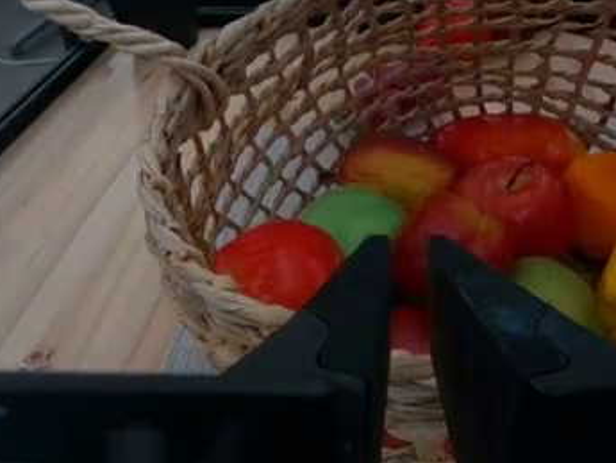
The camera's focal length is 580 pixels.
- How much more must the gripper move forward for its fingers to be level with the basket @ column 538, row 108? (Unit: centimeters) Tell me briefly.
- 27.9 centimeters ahead.
- Is the basket @ column 538, row 108 leftward or rightward of the gripper? Tell me briefly.
- Right, no doubt.
